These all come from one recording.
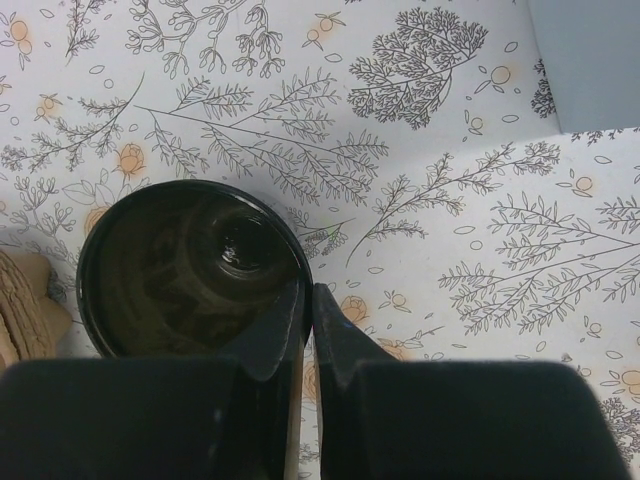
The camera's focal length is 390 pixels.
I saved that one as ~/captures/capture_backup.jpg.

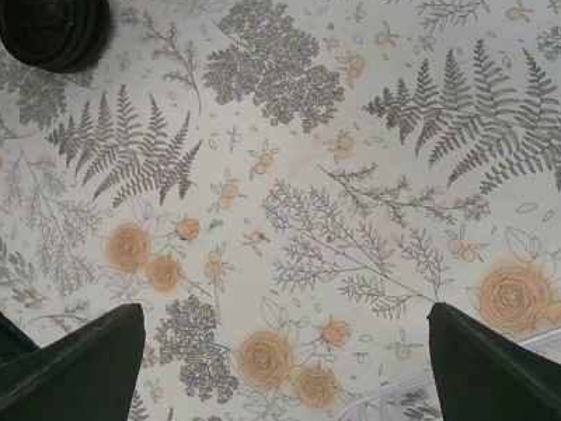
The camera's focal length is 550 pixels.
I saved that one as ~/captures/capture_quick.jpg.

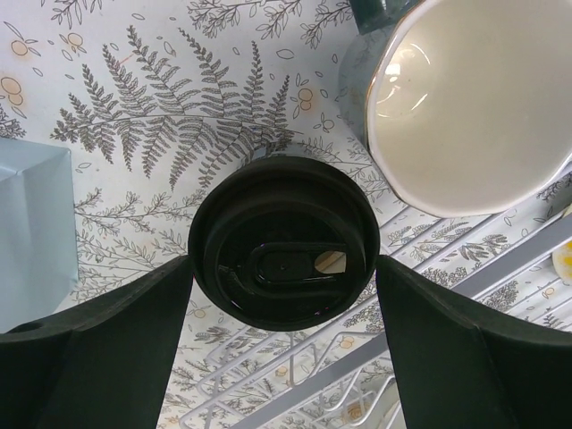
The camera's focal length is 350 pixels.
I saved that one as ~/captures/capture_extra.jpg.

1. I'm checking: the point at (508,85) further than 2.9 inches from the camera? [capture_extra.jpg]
yes
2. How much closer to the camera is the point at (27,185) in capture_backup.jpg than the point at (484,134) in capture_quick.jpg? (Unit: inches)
3
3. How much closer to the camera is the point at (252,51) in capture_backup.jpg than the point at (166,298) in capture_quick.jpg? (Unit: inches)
8
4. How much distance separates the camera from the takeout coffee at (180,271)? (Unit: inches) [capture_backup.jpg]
8
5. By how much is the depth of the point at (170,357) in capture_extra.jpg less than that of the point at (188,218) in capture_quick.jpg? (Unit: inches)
12
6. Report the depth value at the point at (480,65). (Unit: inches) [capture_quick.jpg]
15
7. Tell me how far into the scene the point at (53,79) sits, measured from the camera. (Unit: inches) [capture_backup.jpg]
10
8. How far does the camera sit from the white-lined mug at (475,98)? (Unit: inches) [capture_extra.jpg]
7
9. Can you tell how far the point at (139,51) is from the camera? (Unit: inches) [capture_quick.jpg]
19
